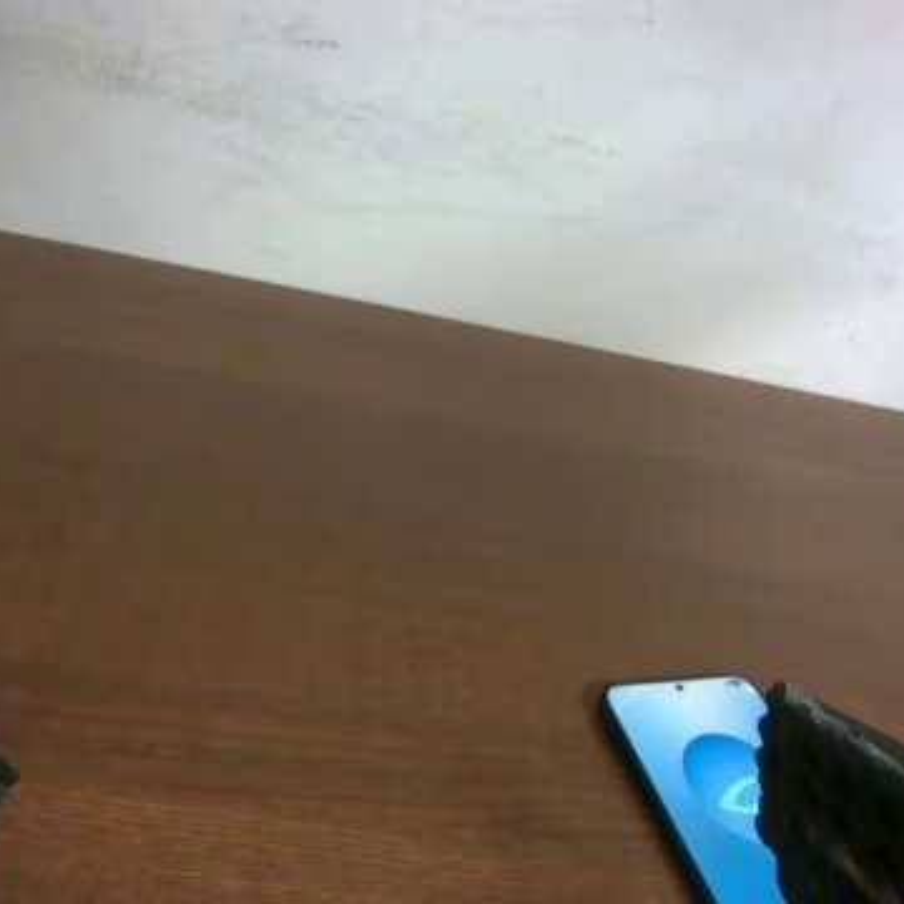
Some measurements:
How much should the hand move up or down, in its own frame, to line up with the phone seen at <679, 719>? down: 16.6 centimetres
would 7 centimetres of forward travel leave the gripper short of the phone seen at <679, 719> yes
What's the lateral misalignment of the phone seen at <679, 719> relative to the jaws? right: 11.8 centimetres
